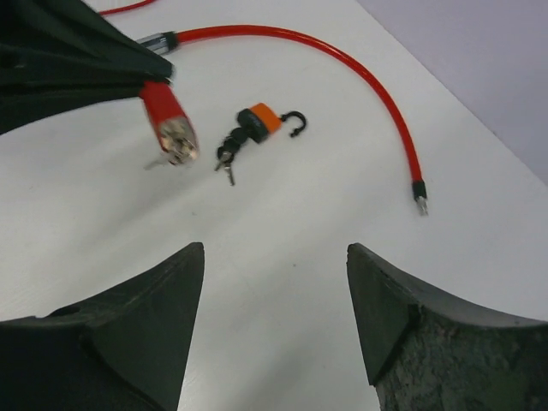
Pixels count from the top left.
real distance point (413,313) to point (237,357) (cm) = 29.5
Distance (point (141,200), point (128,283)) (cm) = 30.1
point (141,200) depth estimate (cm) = 37.6
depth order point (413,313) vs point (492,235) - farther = point (492,235)
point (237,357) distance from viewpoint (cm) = 33.5
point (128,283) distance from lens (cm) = 9.7
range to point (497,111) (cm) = 51.2
